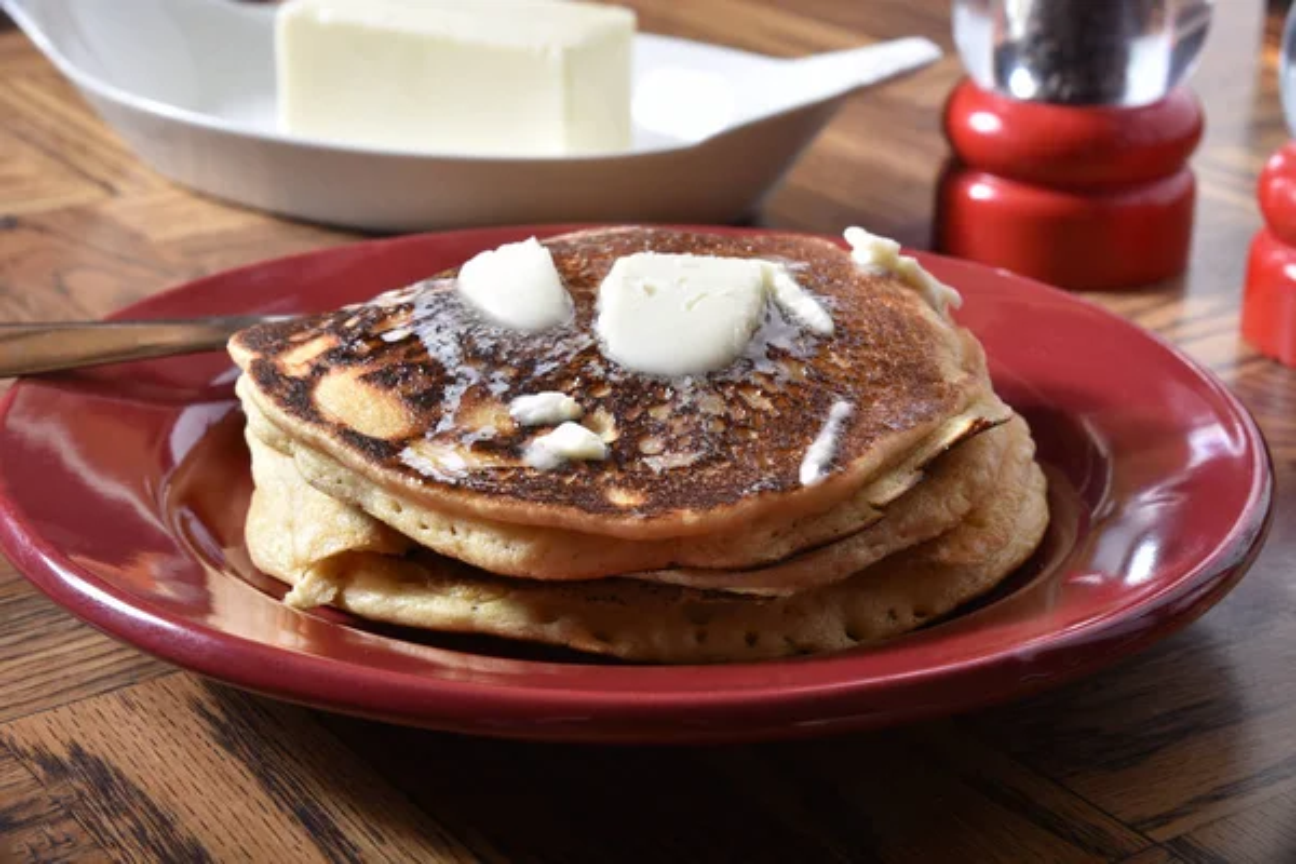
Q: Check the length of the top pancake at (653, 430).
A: 4.8 inches
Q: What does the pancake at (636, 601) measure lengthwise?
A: 4.8 inches
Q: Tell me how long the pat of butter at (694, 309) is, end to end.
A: 1.5 inches
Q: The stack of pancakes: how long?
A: 5.1 inches
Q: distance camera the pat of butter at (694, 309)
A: 17.5 inches
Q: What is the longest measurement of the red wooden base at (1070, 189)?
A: 2.5 inches
